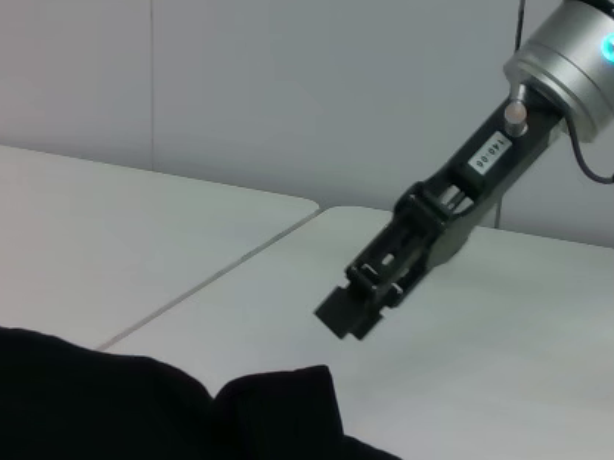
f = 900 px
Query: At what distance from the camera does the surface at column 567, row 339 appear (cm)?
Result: 62.0 centimeters.
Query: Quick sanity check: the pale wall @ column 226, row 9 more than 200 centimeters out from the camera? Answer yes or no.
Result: No.
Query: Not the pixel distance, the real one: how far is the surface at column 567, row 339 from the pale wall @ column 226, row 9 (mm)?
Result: 494 millimeters.
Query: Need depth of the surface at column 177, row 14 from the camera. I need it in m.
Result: 0.933 meters.
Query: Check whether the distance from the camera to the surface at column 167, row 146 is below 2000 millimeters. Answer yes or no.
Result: Yes.
